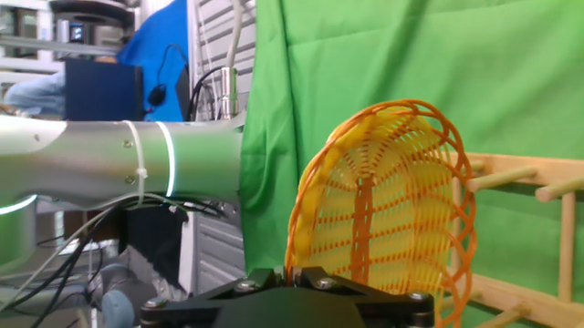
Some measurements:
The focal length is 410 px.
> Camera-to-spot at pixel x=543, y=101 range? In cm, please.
About 33.5 cm
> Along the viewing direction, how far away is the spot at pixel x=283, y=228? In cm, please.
About 62.0 cm
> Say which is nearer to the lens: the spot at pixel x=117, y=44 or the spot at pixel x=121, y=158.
The spot at pixel x=121, y=158
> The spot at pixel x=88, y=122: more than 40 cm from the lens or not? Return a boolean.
True
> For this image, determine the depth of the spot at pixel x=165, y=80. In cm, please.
About 117.2 cm
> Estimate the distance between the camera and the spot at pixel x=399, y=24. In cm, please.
About 44.2 cm
